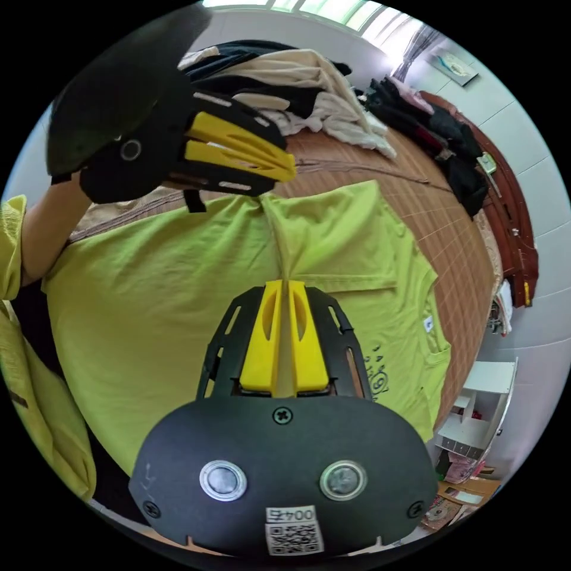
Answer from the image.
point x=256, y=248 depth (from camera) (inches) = 8.2
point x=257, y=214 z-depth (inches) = 8.4
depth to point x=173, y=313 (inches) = 6.5
